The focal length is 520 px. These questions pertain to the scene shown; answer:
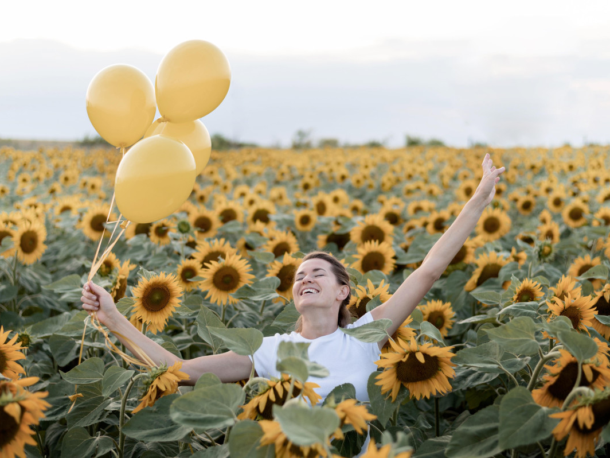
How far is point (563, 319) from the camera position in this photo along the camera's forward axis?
5.70 ft

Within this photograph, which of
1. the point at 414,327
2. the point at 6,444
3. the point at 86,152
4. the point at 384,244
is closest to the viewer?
the point at 6,444

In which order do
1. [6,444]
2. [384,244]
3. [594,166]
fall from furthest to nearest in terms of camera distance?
1. [594,166]
2. [384,244]
3. [6,444]

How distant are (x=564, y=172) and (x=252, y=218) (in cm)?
684

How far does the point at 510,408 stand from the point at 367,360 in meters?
0.74

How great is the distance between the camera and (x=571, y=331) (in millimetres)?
1370

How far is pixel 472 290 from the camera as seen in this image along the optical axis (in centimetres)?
323

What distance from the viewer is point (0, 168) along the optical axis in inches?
459

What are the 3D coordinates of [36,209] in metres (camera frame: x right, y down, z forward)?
(-2.40, -0.18, 4.66)

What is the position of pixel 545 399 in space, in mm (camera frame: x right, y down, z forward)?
(682, 482, 1468)

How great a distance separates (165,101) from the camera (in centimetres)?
214

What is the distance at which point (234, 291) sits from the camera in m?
2.73

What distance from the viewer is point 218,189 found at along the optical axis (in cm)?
831

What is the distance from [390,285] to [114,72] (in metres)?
2.15

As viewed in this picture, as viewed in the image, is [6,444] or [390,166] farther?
[390,166]

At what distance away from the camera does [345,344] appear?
6.70 ft

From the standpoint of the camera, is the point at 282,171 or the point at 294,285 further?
the point at 282,171

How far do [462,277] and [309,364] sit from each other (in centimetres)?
238

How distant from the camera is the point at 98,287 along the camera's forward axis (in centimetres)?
201

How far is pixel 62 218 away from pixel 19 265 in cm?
92

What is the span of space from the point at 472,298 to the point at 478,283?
11 cm

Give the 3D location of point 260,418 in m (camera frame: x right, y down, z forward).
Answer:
(-0.12, 0.52, 1.42)

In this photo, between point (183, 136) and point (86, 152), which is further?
point (86, 152)
